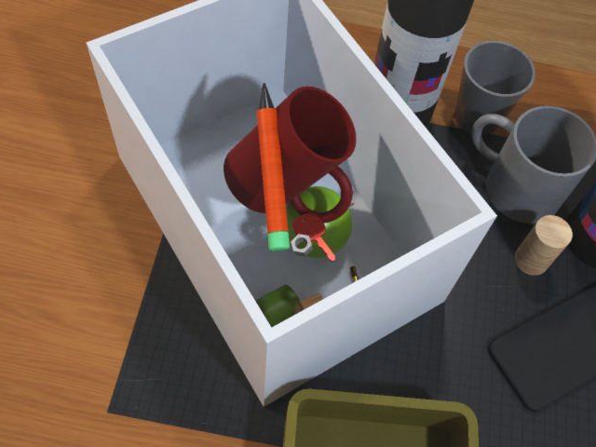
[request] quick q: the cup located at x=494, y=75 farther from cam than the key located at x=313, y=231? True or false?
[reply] True
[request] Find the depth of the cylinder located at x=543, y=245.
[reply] 65.8cm
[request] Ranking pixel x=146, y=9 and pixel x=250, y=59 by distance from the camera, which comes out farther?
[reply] Pixel x=146, y=9
